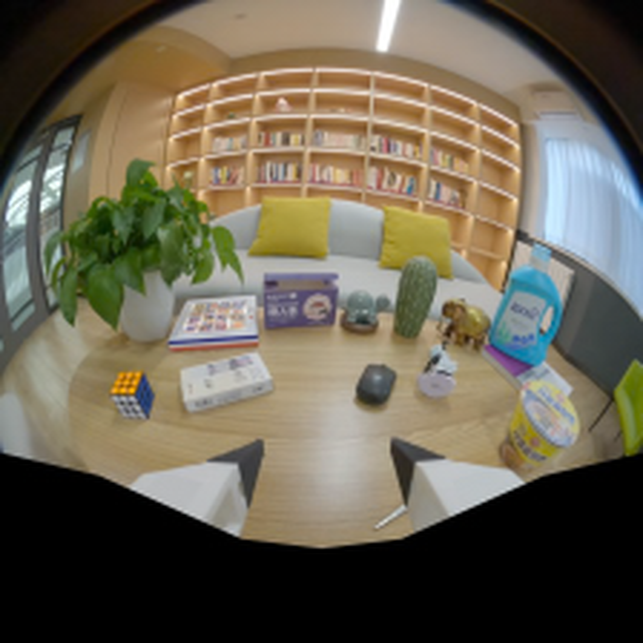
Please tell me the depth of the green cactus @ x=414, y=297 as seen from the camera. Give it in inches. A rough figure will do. ~20 in
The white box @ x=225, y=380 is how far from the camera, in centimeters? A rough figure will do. ~36 cm
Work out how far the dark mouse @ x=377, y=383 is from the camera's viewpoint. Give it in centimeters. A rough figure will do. ~38 cm
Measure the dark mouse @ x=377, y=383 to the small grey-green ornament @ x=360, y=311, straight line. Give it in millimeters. ~205 mm
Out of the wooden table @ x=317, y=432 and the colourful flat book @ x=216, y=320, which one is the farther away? The colourful flat book
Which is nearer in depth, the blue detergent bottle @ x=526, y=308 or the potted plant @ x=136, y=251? The potted plant
